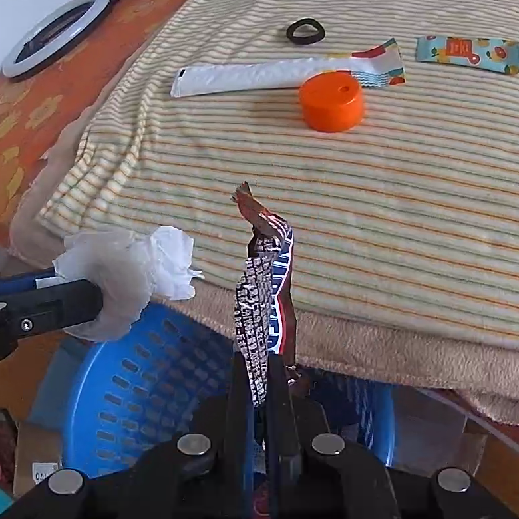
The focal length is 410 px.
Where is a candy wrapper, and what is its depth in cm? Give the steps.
Location: (266, 323)
Endpoints: (235, 294), (290, 293)
Apparent size = sqrt((290 - 235)^2 + (294 - 293)^2) = 55 px
True size: about 1.7 cm
Distance from the camera = focal length * true size / apparent size = 410 * 1.7 / 55 = 12.7 cm
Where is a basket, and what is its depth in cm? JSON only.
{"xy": [137, 392], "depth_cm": 36.0}
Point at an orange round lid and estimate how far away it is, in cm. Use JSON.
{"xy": [333, 100], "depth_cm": 25.8}
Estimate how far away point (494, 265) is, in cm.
19.5
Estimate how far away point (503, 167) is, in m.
0.219
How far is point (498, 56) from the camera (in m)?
0.259
